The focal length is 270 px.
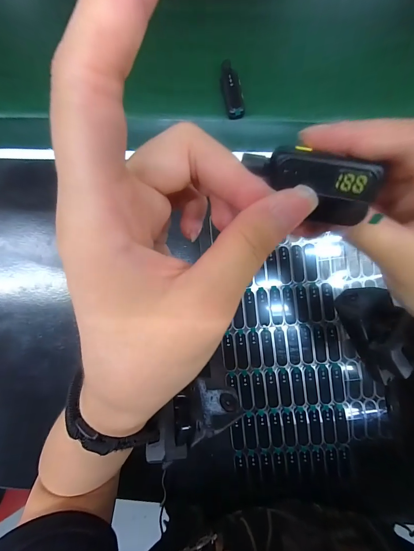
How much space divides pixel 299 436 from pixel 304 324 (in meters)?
0.115

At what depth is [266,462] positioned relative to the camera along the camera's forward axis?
0.279 m

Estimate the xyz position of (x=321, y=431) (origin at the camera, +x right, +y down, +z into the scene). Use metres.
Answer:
(0.116, 0.159, 0.275)

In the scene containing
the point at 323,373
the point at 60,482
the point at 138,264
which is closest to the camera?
the point at 138,264

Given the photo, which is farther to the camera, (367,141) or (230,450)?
(230,450)

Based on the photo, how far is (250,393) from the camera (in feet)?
0.912

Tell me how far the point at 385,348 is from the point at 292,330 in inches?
4.46

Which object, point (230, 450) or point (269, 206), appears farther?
point (230, 450)

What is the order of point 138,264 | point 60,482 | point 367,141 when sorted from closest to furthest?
point 138,264 → point 367,141 → point 60,482

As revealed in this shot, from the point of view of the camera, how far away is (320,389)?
0.275 meters

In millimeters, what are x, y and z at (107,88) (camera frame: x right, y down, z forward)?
(-23, -44, 63)

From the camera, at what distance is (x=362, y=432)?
0.907 ft

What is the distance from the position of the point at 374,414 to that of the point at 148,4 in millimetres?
346

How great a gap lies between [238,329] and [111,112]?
242 mm

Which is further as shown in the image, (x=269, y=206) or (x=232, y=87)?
(x=232, y=87)

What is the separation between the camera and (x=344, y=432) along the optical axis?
275 millimetres

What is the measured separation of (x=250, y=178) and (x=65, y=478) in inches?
9.86

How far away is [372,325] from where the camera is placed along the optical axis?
0.571 feet

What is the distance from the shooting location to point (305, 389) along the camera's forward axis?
276mm

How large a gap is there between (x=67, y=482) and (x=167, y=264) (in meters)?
0.222

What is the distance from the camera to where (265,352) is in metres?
0.278

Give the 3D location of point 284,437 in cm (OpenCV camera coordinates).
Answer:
(7.9, 16.6, 27.8)

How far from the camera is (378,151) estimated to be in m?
0.100
